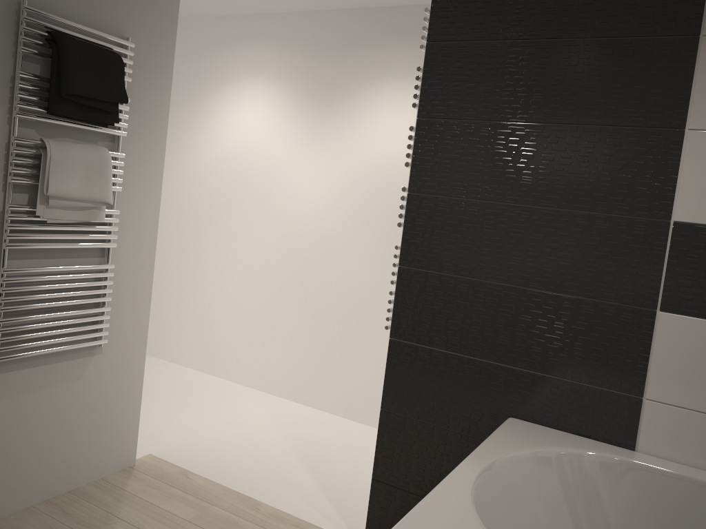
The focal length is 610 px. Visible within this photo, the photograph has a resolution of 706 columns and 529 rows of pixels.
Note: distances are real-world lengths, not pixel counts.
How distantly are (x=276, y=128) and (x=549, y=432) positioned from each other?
9.00 ft

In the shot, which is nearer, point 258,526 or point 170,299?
point 258,526

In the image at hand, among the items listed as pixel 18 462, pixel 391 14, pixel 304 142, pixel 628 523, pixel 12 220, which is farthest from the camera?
pixel 304 142

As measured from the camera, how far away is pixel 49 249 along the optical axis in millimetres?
2339

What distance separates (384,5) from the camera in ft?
12.0

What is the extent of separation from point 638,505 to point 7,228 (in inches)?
88.5

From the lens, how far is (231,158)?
4258 millimetres

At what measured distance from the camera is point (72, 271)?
244 centimetres

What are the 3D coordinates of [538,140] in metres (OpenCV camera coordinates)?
(0.63, -0.35, 2.07)

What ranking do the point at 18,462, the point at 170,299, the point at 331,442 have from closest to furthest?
1. the point at 18,462
2. the point at 331,442
3. the point at 170,299

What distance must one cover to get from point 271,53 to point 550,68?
2465mm

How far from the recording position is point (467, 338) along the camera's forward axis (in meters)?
2.19

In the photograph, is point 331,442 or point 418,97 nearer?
point 418,97

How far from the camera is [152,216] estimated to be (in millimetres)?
2757

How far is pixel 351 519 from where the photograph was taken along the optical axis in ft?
8.61

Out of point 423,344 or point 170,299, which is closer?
point 423,344

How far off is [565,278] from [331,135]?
2.17 m

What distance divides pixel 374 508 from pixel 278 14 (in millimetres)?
3105

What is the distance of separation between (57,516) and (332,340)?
1.86m

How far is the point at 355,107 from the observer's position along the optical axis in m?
3.77

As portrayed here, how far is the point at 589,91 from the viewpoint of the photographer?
199 centimetres

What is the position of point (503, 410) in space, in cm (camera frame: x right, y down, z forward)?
(52, 58, 213)

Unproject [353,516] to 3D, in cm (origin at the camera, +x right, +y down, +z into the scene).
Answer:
(0, 118, 264)
